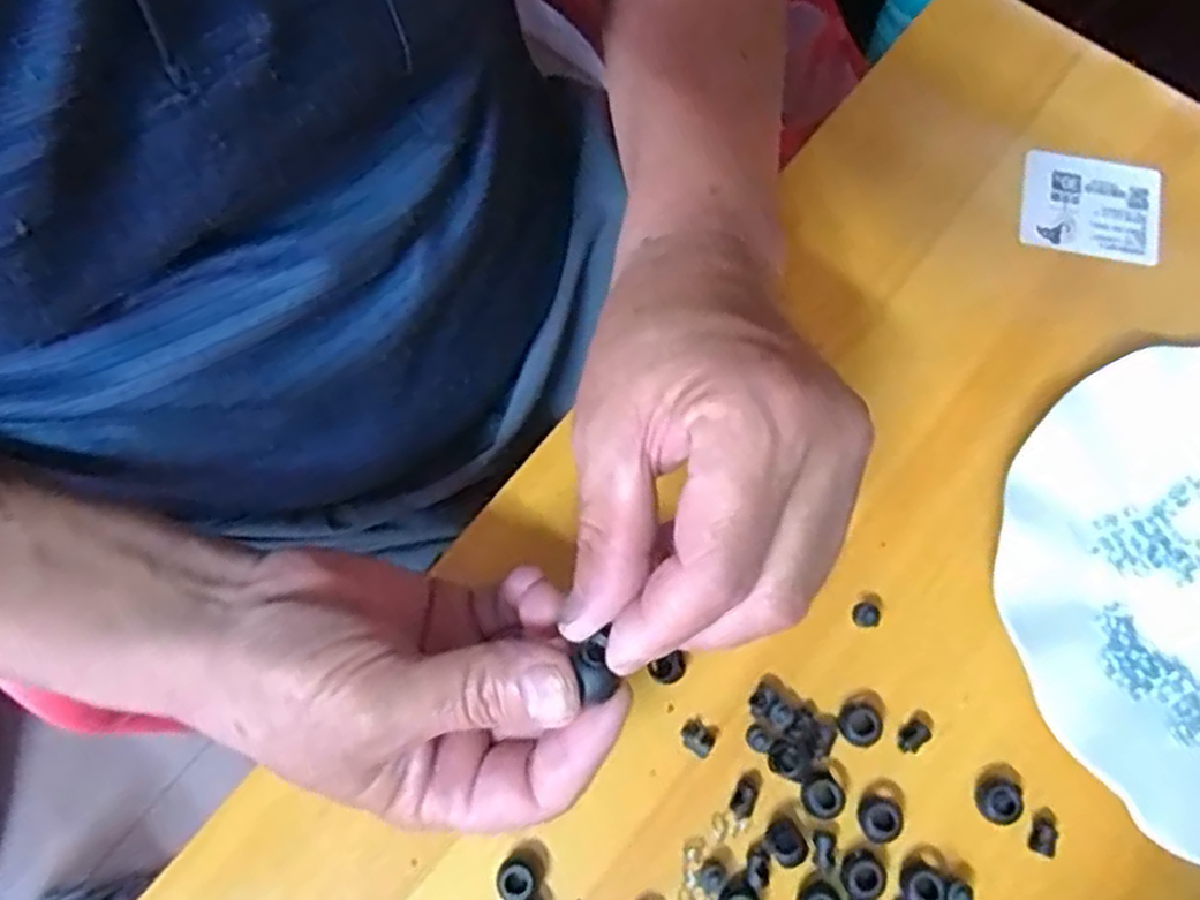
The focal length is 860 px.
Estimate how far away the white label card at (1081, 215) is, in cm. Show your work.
Opposite edges: (1021, 196), (1161, 219)
Real size ≈ 6.4 cm
Size in pixels = √((1161 - 1021)² + (219 - 196)²) = 142 px
Depth = focal length · real size / size in pixels = 860 · 6.4 / 142 = 38.8 cm
